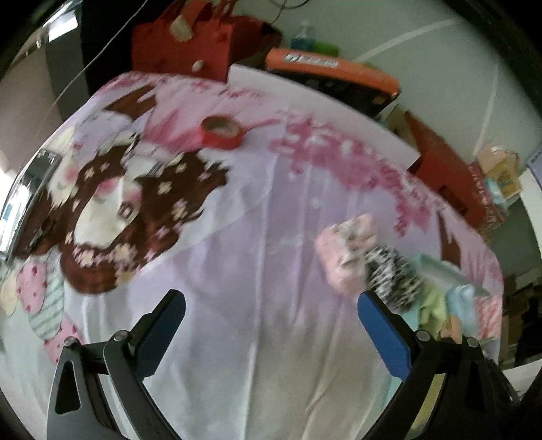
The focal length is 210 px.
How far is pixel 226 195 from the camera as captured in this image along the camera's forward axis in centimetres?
19.8

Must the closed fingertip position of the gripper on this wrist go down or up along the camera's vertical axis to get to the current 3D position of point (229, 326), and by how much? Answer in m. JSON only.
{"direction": "down", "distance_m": 0.037}

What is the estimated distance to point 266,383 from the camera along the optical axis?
0.133 meters

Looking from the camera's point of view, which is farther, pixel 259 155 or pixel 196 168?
pixel 259 155

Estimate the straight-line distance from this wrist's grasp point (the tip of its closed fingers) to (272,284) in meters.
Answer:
0.042

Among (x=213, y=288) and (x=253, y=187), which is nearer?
(x=213, y=288)

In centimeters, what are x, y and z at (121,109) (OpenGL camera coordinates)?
(-22.1, 18.4, -21.0)

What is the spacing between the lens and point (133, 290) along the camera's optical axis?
139mm

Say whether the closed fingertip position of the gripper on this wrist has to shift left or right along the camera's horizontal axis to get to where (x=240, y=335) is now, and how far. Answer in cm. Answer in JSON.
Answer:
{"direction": "left", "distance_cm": 2.3}

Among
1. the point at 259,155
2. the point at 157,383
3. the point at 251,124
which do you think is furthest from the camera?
the point at 251,124

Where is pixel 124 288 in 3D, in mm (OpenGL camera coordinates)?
(-121, -46, -137)

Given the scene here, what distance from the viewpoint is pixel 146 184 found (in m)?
0.179

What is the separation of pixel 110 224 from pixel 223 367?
0.526ft

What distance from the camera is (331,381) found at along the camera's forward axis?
5.65 inches

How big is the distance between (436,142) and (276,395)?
0.653 meters

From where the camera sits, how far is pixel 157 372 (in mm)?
116

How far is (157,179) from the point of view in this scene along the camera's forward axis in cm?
18.6

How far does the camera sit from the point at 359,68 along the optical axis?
0.788ft

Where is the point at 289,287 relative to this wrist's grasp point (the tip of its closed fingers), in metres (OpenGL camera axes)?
(0.017, -0.012, -0.044)

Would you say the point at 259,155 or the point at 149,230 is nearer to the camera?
the point at 149,230

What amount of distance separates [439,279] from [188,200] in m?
0.342

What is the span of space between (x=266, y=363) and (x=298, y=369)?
29 millimetres

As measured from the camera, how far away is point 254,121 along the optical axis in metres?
0.265

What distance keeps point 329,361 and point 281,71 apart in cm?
42.0

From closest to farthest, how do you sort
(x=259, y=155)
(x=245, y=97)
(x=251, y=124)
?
1. (x=259, y=155)
2. (x=251, y=124)
3. (x=245, y=97)

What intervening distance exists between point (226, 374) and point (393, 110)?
73.3cm

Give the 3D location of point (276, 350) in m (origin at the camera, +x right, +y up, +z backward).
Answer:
(0.005, -0.094, -0.148)
